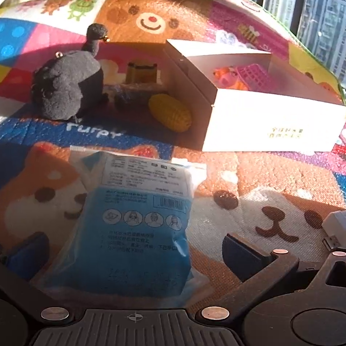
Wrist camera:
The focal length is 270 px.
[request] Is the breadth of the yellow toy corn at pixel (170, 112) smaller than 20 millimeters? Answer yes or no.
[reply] No
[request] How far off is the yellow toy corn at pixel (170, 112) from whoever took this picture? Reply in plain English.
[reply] Somewhere near 285 millimeters.
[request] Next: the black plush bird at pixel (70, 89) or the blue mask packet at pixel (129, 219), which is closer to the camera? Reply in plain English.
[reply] That would be the blue mask packet.
